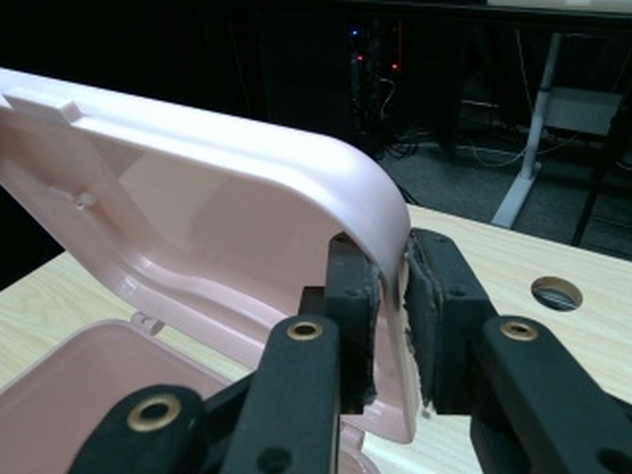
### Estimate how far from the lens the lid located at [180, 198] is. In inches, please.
Its depth is about 8.2 inches.

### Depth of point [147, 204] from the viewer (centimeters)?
Looks like 22.6 centimeters.

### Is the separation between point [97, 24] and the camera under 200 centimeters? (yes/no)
yes

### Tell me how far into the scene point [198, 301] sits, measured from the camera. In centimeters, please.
The depth is 24.6 centimeters.

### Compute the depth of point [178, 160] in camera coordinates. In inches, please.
4.2 inches from the camera.

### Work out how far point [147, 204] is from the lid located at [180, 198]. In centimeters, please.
I'd say 2.8 centimeters.

